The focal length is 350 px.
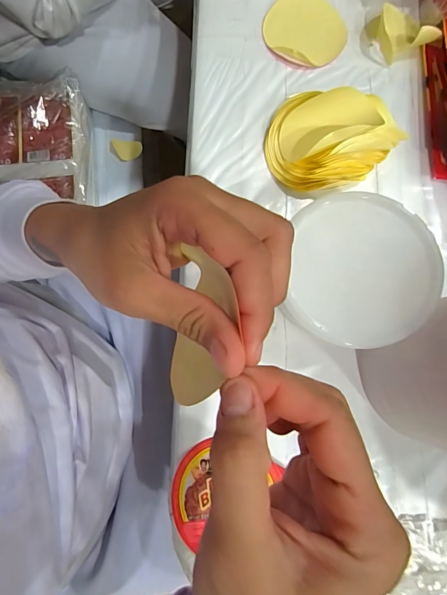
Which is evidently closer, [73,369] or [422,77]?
[73,369]

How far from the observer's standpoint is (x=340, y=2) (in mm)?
395

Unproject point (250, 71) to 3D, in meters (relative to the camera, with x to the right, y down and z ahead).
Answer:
(0.029, -0.258, 0.369)

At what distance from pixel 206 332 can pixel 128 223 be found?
0.202 ft

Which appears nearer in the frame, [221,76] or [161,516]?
[221,76]

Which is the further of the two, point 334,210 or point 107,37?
point 107,37

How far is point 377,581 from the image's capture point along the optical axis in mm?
143

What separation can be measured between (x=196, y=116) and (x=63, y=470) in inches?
14.41

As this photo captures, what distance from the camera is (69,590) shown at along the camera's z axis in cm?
40.8

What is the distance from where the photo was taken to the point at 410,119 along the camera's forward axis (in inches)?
15.37

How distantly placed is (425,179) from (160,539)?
1.609 feet

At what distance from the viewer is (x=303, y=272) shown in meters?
0.293

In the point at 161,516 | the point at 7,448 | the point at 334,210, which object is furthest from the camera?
the point at 161,516

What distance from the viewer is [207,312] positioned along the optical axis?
0.514 feet

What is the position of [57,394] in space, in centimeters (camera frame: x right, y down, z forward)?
(-14.8, 8.3, 30.3)

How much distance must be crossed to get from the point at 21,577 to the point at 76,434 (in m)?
0.105

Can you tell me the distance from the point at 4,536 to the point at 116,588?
265 millimetres

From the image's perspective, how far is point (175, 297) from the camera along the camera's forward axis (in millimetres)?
160

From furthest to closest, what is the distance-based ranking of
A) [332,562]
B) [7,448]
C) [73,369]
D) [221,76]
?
[221,76]
[73,369]
[7,448]
[332,562]

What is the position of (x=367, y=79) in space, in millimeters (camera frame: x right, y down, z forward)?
(162, -252, 389)

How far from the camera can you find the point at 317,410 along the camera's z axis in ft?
0.510

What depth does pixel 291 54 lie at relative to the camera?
372 mm

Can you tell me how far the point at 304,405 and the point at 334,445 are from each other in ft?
0.056
